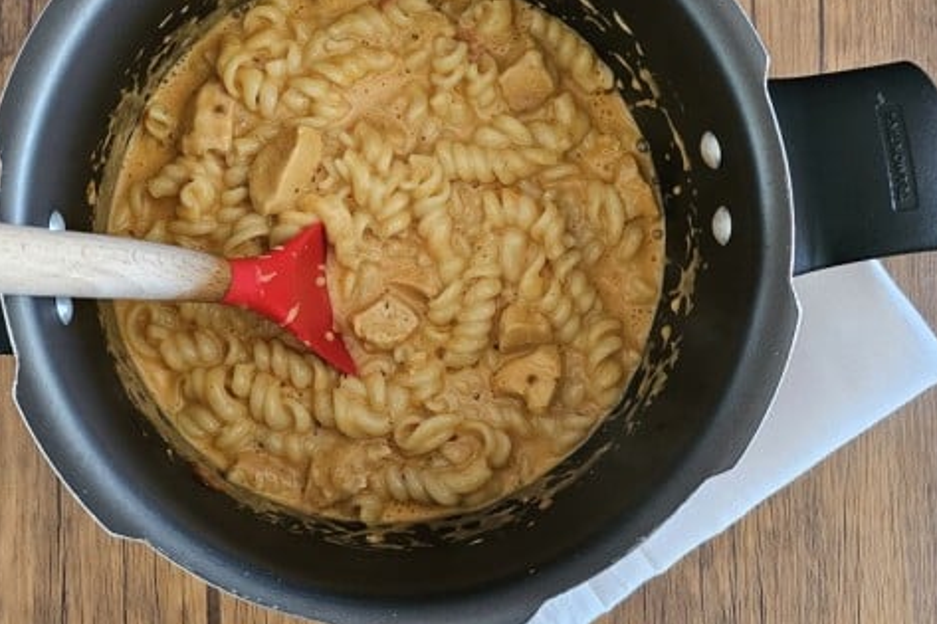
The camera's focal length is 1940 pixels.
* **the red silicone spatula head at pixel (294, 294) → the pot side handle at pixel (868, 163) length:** 18 cm
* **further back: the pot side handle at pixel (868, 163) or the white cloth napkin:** the white cloth napkin
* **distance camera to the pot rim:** 54 cm
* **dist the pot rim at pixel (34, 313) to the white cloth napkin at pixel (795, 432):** 27 cm
